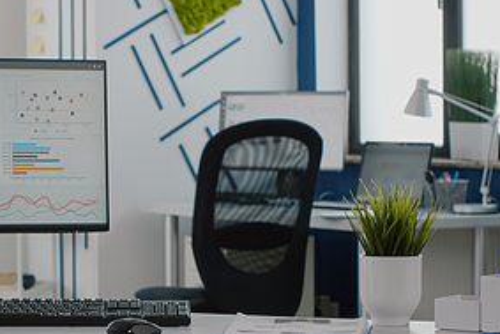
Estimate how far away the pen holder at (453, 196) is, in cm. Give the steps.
Endpoints: (433, 185), (468, 185)
Actual span ≈ 12.7 cm
Span in the image = 468 - 433 = 35 px
Focal length ≈ 1060 px
Depth = focal length · actual span / span in the image = 1060 · 12.7 / 35 = 384.6 cm
